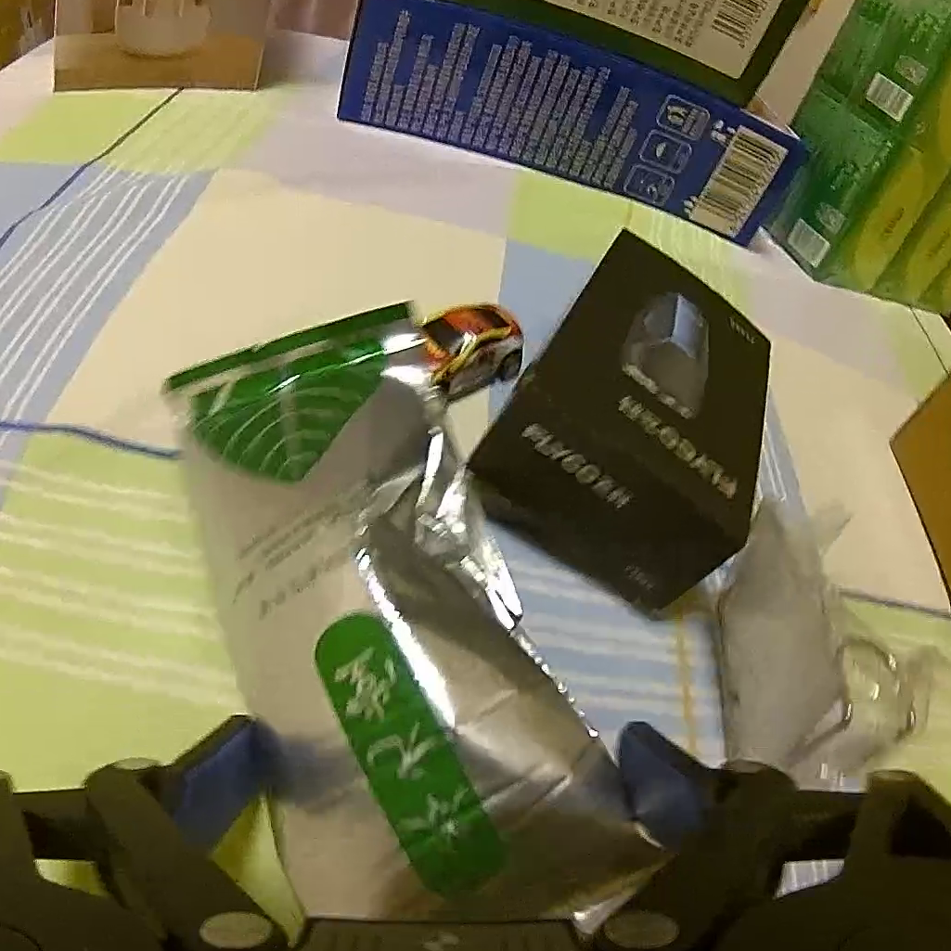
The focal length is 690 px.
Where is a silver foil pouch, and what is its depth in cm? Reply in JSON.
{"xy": [366, 570], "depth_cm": 13.7}
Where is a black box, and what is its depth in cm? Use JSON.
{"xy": [631, 458], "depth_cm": 18.0}
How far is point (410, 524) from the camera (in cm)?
14.4
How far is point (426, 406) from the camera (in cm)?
16.4
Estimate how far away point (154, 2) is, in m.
0.275
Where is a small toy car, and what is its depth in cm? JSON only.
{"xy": [473, 342], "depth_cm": 23.5}
